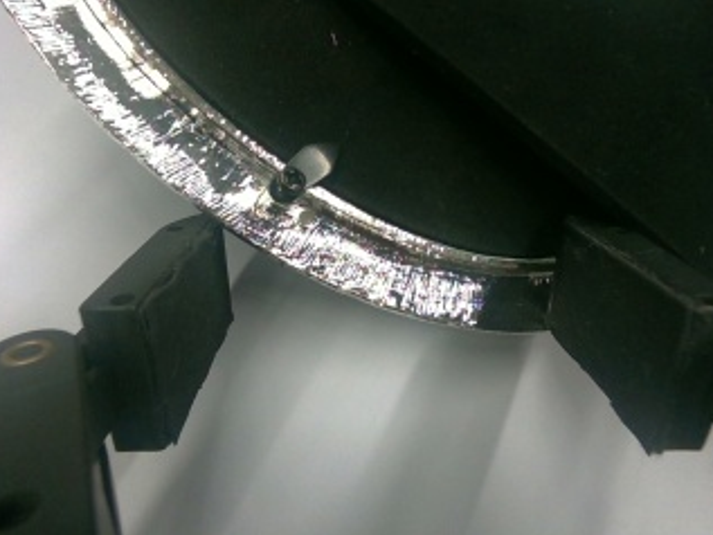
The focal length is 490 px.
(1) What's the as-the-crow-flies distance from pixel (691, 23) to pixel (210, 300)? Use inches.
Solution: My estimate is 4.8 in.
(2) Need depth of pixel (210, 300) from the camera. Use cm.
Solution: 8.7 cm.
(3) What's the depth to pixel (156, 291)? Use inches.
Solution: 2.8 in.
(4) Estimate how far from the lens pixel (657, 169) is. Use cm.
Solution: About 10.7 cm from the camera.
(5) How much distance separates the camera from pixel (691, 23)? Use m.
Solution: Depth: 0.110 m.
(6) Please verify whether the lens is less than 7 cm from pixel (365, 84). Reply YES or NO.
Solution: NO
